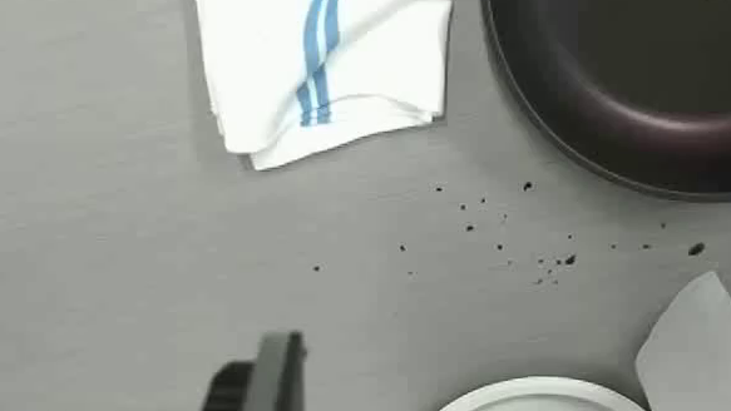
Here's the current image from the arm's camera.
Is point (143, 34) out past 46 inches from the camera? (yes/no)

no

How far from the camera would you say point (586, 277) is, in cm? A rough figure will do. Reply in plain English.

The distance from the camera to point (586, 277) is 68 centimeters.

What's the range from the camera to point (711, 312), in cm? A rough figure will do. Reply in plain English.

The camera sees point (711, 312) at a depth of 62 centimeters.

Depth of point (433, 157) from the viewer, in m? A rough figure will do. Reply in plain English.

The estimated depth of point (433, 157) from the camera is 0.65 meters.

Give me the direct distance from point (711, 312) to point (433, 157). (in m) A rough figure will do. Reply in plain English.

The segment joining point (711, 312) and point (433, 157) has a length of 0.22 meters.

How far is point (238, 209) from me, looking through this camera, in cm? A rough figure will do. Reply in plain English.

Point (238, 209) lies at roughly 68 centimeters from the camera.

